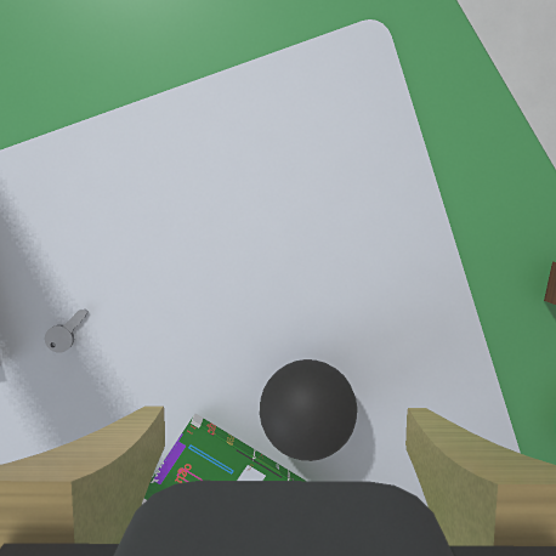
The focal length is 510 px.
| more distant: the ball seen at (308, 409) or the key seen at (63, 333) | the key |
| the spot at pixel (278, 284) distance from viewpoint | 37.2 centimeters |
| the spot at pixel (187, 380) distance from the ball seen at (308, 409) | 10.8 centimeters |
